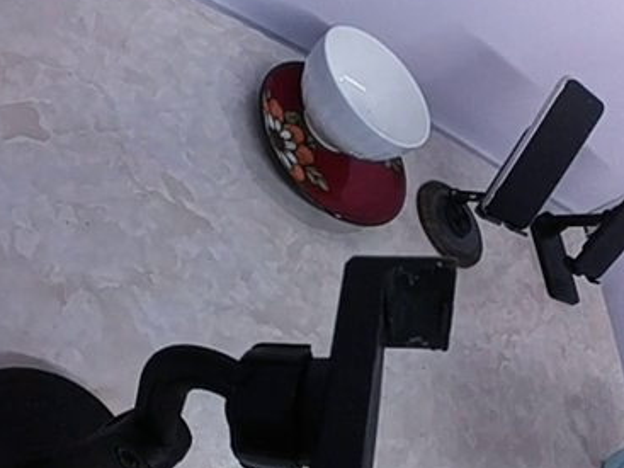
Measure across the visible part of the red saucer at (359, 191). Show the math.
True size ≈ 15.2 cm
Opposite edges: (260, 90), (393, 219)
Size in pixels = √((393 - 260)² + (219 - 90)²) = 185 px
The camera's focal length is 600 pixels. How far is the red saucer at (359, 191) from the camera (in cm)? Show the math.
Distance from the camera = focal length · true size / size in pixels = 600 · 15.2 / 185 = 49.3 cm
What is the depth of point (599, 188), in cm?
84.9
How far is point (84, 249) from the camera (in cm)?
31.8
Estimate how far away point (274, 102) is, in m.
0.47
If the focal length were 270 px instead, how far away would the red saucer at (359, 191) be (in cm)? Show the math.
Distance from the camera = focal length · true size / size in pixels = 270 · 15.2 / 185 = 22.2 cm
